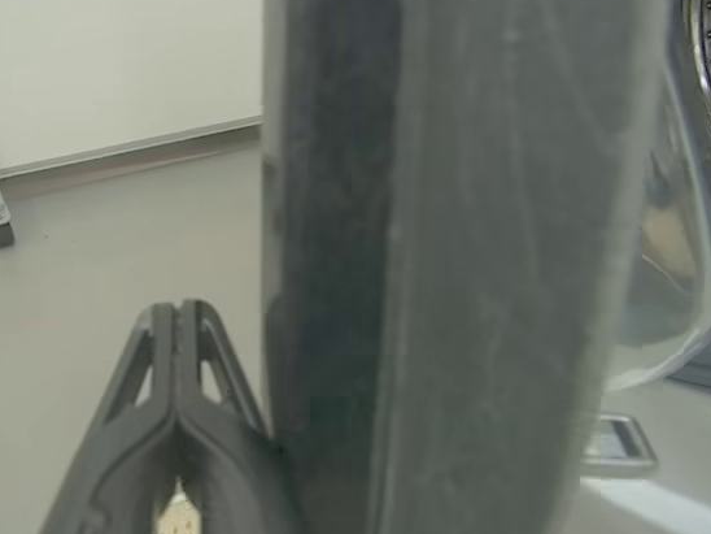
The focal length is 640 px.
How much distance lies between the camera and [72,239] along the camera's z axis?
1072 millimetres

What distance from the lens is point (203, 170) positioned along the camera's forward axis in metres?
1.378

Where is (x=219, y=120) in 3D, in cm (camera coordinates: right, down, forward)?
(-29.7, -33.0, 141.5)

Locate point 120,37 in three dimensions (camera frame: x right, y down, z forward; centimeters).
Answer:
(-45.4, -45.6, 119.0)

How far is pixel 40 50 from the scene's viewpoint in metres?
1.108

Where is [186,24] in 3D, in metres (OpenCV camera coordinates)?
(-0.336, -0.497, 1.259)

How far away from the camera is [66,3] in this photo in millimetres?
1097

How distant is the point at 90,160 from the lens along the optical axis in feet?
4.363

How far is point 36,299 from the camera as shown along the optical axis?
915 mm

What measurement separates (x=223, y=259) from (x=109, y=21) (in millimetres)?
534

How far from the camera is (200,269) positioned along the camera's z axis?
1041mm

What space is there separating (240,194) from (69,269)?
42.0 cm

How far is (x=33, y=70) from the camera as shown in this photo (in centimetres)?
111.8

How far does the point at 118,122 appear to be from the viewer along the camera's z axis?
4.186 feet
